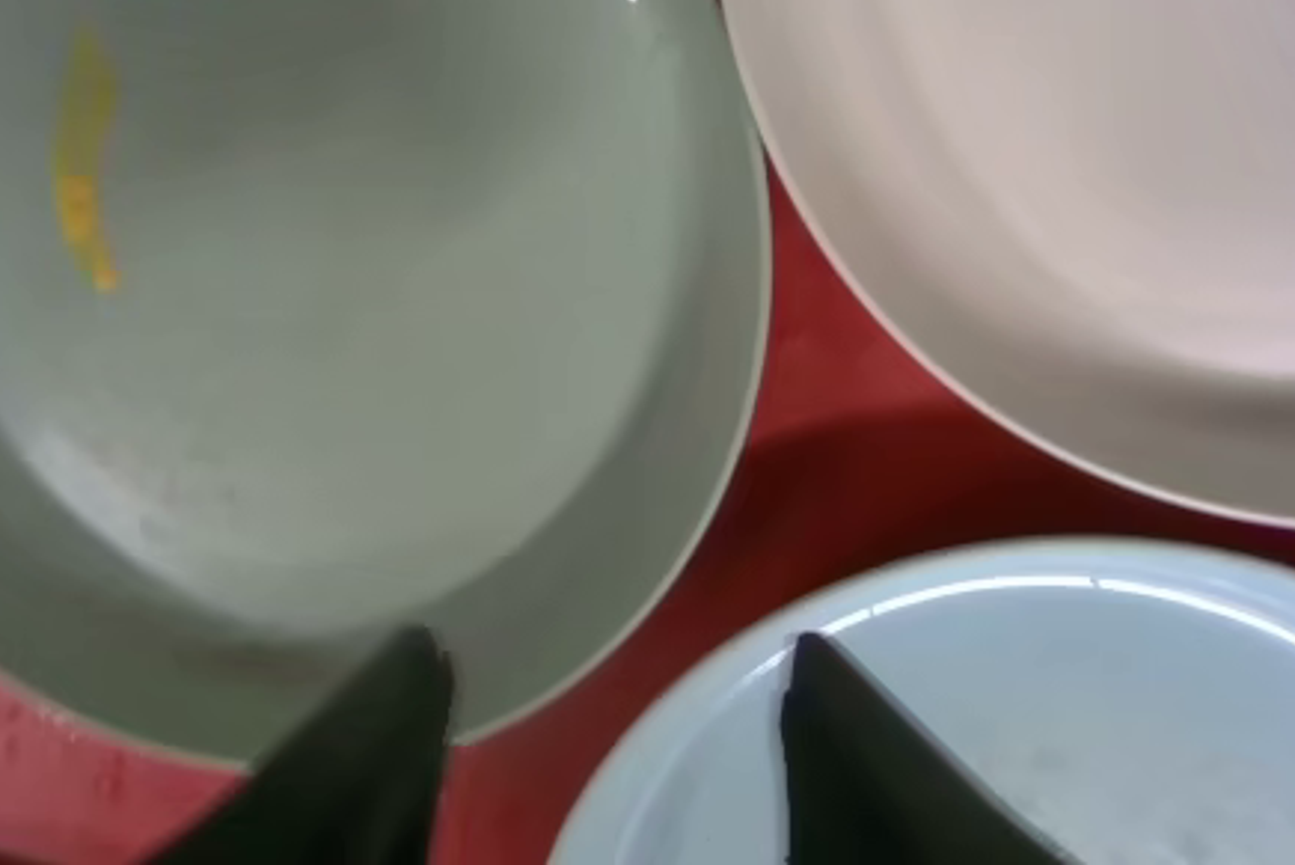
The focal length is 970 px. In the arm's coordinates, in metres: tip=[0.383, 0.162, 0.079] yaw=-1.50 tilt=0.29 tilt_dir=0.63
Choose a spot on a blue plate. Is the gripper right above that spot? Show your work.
Blue plate: pixel (1150, 717)
Going straight down, the gripper lands at: (676, 447)
Gap right in the image ≈ 0.084 m
Gap up in the image ≈ -0.046 m
Image right, in the arm's axes = (cos(yaw), sin(yaw)) = (cos(-1.50), sin(-1.50)) = (0.071, -0.997)
Image up, in the arm's axes = (-sin(yaw), cos(yaw)) = (0.997, 0.071)
Move = gap right * image right + gap up * image up = 0.084 * (0.071, -0.997) + (-0.046) * (0.997, 0.071) = (-0.040, -0.087) m
New position = tip + move = (0.383, 0.162) + (-0.040, -0.087) = (0.343, 0.075) m
Length of the move = sqrt((-0.040)^2 + (-0.087)^2) = 0.096 m
Lined up (within 0.02 m)? 0.096 >= 0.02, so no
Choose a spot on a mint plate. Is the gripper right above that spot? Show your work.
Mint plate: pixel (230, 242)
Going straight down, the gripper lands at: (676, 447)
Gap right in the image ≈ -0.086 m
Gap up in the image ≈ 0.034 m
Image right, in the arm's axes = (cos(yaw), sin(yaw)) = (cos(-1.50), sin(-1.50)) = (0.071, -0.997)
Image up, in the arm's axes = (-sin(yaw), cos(yaw)) = (0.997, 0.071)
Move = gap right * image right + gap up * image up = -0.086 * (0.071, -0.997) + 0.034 * (0.997, 0.071) = (0.028, 0.088) m
New position = tip + move = (0.383, 0.162) + (0.028, 0.088) = (0.411, 0.250) m
Length of the move = sqrt(0.028^2 + 0.088^2) = 0.092 m
Lined up (within 0.02 m)? 0.092 >= 0.02, so no
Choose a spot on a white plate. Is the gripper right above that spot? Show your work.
White plate: pixel (1150, 123)
Going straight down, the gripper lands at: (676, 447)
Gap right in the image ≈ 0.072 m
Gap up in the image ≈ 0.056 m
Image right, in the arm's axes = (cos(yaw), sin(yaw)) = (cos(-1.50), sin(-1.50)) = (0.071, -0.997)
Image up, in the arm's axes = (-sin(yaw), cos(yaw)) = (0.997, 0.071)
Move = gap right * image right + gap up * image up = 0.072 * (0.071, -0.997) + 0.056 * (0.997, 0.071) = (0.061, -0.068) m
New position = tip + move = (0.383, 0.162) + (0.061, -0.068) = (0.444, 0.094) m
Length of the move = sqrt(0.061^2 + (-0.068)^2) = 0.091 m
Lined up (within 0.02 m)? 0.091 >= 0.02, so no
